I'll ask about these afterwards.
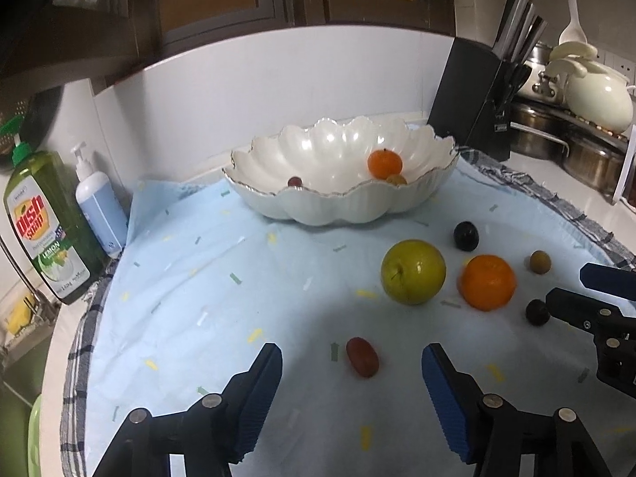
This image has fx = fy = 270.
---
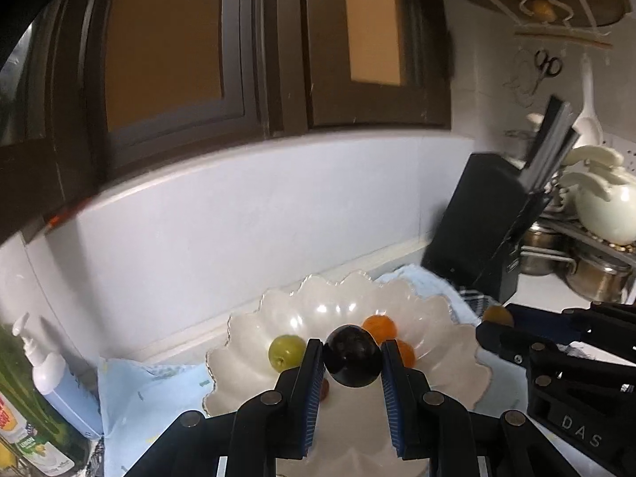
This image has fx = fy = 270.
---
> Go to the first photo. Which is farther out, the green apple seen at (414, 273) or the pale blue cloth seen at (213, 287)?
I think the pale blue cloth.
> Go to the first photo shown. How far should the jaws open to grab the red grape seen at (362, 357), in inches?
I'd estimate 0.7 inches.
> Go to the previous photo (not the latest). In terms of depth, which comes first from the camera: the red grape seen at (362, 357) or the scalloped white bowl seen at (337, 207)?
The nearer one is the red grape.
